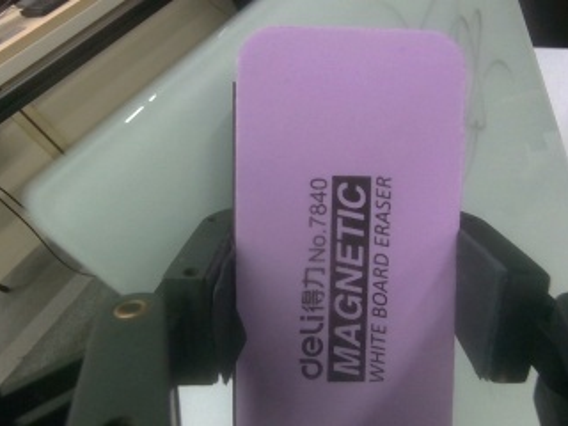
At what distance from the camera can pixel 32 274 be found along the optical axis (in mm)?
1638

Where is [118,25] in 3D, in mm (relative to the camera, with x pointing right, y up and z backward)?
(-400, 453, -946)

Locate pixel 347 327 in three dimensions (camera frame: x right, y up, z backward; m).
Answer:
(0.014, -0.026, -0.086)

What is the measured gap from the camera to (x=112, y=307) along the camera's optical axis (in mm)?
69

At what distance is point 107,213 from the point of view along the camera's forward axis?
9.5 centimetres

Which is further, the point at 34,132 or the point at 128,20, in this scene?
the point at 34,132

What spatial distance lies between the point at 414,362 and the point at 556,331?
0.031 m

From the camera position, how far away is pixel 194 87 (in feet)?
0.320

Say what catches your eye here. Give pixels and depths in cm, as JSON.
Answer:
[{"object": "purple magnetic whiteboard eraser", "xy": [347, 212], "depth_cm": 8.6}]

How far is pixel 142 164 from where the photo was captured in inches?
3.88

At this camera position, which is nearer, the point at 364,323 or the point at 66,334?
the point at 364,323

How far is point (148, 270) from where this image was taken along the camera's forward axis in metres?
0.099

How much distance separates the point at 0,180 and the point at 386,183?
139.3cm

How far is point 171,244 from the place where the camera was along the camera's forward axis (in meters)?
0.095

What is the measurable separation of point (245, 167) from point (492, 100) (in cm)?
14.8

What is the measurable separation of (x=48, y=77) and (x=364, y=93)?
0.994 metres

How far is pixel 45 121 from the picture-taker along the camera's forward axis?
1240 millimetres

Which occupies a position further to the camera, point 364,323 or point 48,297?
point 48,297
